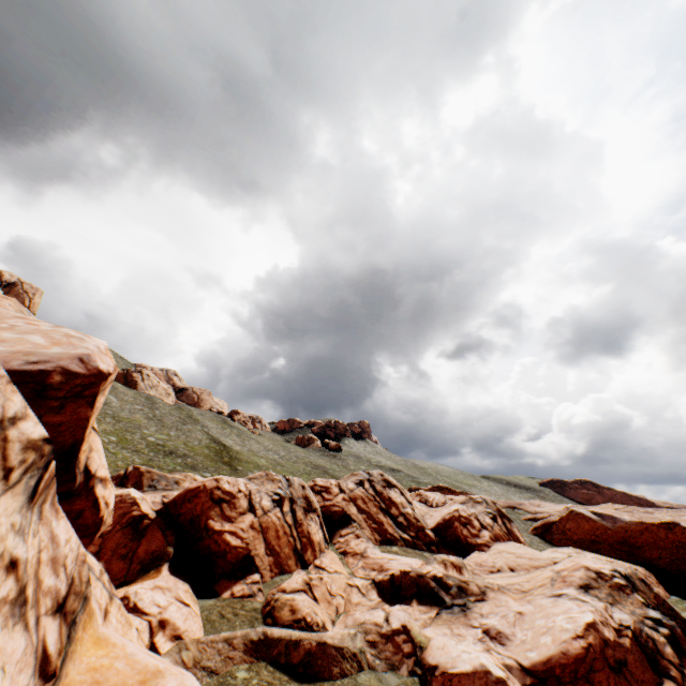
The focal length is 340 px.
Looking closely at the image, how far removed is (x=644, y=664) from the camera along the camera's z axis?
1822cm

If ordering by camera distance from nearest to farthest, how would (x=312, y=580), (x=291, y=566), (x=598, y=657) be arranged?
1. (x=598, y=657)
2. (x=312, y=580)
3. (x=291, y=566)

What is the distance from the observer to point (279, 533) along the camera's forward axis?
94.5 ft

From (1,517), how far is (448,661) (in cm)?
2219

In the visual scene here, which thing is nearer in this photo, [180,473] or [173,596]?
[173,596]

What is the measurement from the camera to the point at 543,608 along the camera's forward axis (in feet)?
71.7

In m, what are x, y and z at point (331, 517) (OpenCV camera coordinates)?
(-1.27, 19.68, 38.75)

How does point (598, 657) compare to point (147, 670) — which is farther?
point (598, 657)

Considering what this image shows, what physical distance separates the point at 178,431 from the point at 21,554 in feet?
201

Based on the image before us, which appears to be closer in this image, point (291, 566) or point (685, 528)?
point (291, 566)

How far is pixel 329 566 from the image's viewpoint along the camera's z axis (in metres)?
29.4

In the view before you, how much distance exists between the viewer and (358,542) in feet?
113

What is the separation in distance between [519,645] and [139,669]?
21483 mm

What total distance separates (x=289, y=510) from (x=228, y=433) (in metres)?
46.8

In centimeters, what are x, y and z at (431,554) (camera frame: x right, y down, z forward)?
(980, 2347, 3803)

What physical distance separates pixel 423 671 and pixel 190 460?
4211 centimetres

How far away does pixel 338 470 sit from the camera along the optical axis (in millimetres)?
71500

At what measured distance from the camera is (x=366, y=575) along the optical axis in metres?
28.7

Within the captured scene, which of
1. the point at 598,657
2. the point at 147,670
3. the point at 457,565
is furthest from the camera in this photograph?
the point at 457,565

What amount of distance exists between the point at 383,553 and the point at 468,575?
8125mm

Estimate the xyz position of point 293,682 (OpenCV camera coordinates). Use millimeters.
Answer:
(-2502, 17030, 17219)

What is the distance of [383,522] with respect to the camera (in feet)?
131

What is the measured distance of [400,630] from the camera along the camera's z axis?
69.2 feet
